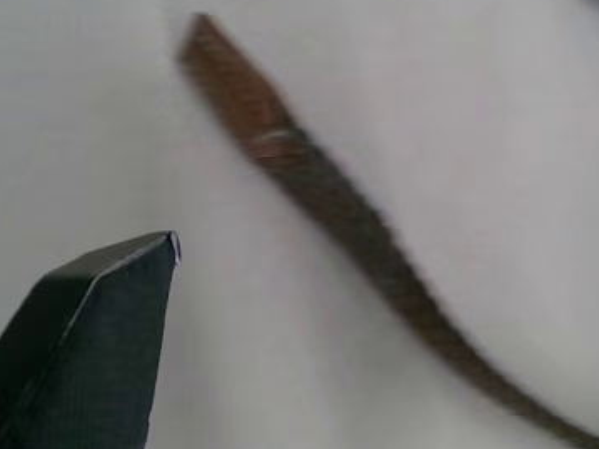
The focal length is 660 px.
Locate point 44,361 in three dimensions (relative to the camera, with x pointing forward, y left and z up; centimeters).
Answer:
(6.5, 2.4, -1.3)

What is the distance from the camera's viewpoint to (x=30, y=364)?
0.210ft

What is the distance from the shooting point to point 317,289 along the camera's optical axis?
146mm

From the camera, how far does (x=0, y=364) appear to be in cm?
6.4

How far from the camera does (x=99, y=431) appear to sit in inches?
2.98

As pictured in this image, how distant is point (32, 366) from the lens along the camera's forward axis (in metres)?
0.064

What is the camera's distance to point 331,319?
147 millimetres

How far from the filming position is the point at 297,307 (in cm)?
14.5

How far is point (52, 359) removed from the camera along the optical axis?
0.065m

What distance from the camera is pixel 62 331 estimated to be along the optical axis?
0.221 ft
